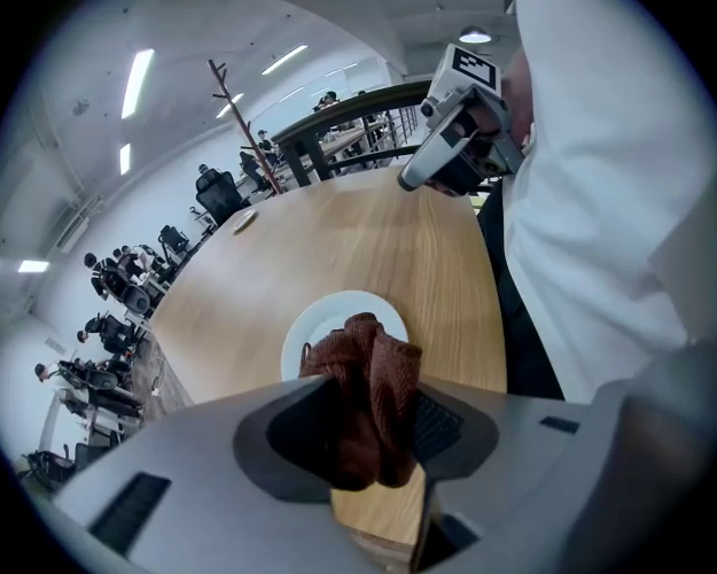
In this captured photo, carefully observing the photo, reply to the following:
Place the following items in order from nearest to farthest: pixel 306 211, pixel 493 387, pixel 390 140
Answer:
pixel 493 387 → pixel 306 211 → pixel 390 140

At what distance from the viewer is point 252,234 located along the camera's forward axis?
1.719 ft

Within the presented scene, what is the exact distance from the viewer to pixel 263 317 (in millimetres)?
263

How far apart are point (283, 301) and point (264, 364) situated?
10.3 centimetres

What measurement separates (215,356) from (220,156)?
18.094 feet

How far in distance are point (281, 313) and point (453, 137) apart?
307mm

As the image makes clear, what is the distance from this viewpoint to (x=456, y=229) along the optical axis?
0.242 m

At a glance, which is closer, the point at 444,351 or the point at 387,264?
the point at 444,351

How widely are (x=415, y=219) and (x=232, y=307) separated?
398 mm

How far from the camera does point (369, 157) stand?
0.620m

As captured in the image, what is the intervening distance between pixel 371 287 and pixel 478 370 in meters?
0.155

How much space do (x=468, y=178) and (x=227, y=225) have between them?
106.2cm

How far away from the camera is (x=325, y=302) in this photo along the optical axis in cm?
21.4

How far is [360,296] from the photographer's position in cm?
20.3

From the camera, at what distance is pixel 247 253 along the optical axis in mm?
447

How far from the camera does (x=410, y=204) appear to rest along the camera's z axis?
0.326 meters

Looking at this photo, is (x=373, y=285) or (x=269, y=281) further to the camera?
(x=269, y=281)

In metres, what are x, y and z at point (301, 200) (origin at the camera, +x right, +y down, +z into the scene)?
(-0.209, -0.315, 0.575)

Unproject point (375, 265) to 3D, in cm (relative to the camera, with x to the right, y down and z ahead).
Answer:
(2.5, -3.1, 25.1)

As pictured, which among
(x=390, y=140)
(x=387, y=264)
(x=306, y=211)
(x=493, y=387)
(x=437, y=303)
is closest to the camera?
(x=493, y=387)

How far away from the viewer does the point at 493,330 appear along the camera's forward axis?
143 mm

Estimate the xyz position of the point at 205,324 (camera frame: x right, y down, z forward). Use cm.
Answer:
(-33.7, 8.3, 30.7)

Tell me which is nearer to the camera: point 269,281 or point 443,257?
point 443,257
